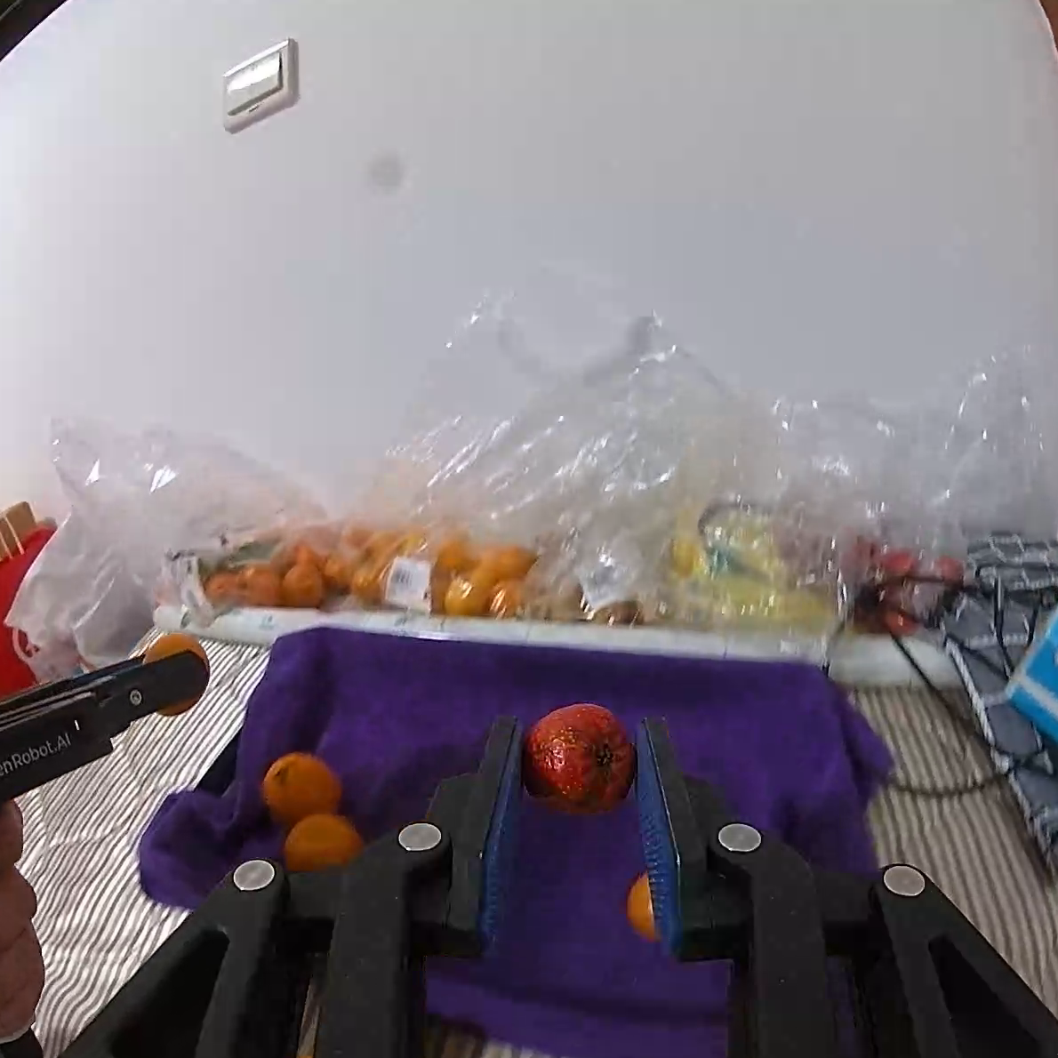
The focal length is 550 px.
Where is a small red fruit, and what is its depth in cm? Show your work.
Pixel: (581, 761)
Endpoints: (578, 704), (578, 812)
Size in the image = 812 − 704 = 108 px
True size ≈ 2.3 cm
Depth = focal length × true size / size in the image = 550 × 2.3 / 108 = 11.7 cm
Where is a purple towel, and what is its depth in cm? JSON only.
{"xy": [398, 713], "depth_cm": 32.7}
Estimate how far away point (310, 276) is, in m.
0.39
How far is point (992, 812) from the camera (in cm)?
22.0
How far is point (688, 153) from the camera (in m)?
0.31
